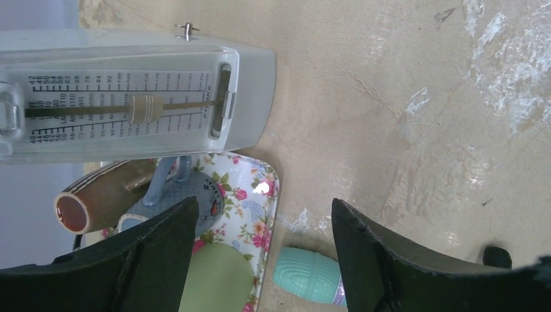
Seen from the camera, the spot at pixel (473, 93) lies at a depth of 220 mm.
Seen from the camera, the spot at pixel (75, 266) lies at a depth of 63 mm.
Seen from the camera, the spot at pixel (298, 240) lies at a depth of 296 mm.
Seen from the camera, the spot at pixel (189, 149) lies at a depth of 201 mm.
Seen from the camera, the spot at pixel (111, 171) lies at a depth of 276 mm.
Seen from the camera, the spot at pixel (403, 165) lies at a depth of 248 mm.
